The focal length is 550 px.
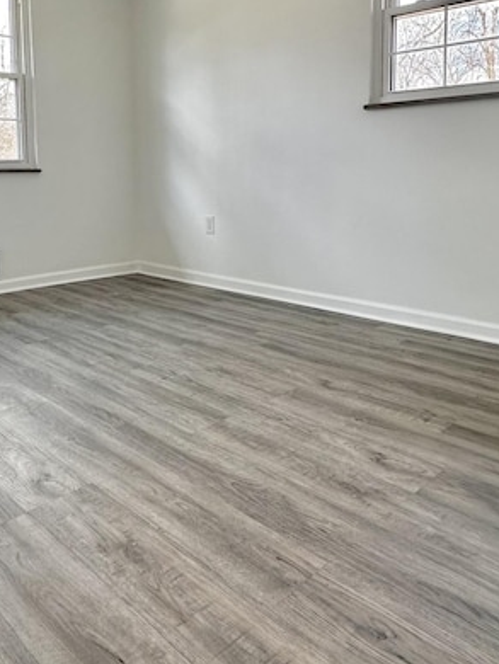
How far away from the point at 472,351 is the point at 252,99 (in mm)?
2079

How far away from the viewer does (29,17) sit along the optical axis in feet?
11.8

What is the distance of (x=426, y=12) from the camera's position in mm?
2774

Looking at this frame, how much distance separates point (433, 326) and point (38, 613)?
247 cm

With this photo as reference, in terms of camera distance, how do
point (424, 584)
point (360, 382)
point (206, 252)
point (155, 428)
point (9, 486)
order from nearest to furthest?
point (424, 584) < point (9, 486) < point (155, 428) < point (360, 382) < point (206, 252)

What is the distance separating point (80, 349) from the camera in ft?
9.07

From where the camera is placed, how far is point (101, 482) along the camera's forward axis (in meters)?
1.66

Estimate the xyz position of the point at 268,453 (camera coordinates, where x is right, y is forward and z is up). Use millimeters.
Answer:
(46, 1845, -349)

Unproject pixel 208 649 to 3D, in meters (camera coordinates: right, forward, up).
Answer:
(-0.08, 1.16, -0.56)

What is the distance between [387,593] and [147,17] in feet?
14.1

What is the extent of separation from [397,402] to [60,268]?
301 cm

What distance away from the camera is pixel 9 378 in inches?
94.4

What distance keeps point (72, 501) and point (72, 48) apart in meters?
3.64

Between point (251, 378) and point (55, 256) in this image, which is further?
point (55, 256)

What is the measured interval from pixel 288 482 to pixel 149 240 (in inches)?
131

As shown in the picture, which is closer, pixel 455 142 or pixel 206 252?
pixel 455 142

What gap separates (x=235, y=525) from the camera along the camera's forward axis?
1.51 metres

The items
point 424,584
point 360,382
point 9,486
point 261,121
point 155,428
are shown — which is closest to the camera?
point 424,584

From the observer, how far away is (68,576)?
132cm

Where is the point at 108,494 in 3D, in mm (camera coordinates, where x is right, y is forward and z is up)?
(-395, 1607, -419)

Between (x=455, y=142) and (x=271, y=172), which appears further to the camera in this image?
(x=271, y=172)

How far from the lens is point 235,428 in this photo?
2.01m

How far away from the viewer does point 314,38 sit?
3.16 metres
